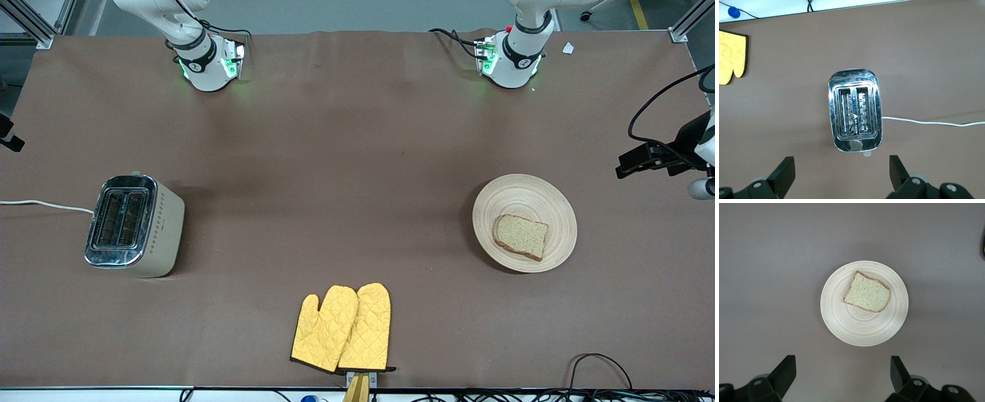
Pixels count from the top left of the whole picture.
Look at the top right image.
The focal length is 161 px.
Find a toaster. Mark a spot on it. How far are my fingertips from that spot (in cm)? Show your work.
Where the fingertips would meet: at (842, 158), depth: about 16.4 cm
Toaster: at (855, 112), depth: about 47.4 cm
Ahead = object depth - fingertip depth = 47.4 - 16.4 = 31.0 cm
Right of the fingertips: about 1.8 cm
Down from the fingertips: about -2.4 cm
Distance = sqrt(ahead^2 + right^2 + down^2) = sqrt(31.0^2 + 1.8^2 + (-2.4)^2) = 31.1 cm
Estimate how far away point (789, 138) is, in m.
0.674
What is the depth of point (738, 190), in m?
0.685
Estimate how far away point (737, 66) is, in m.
0.666
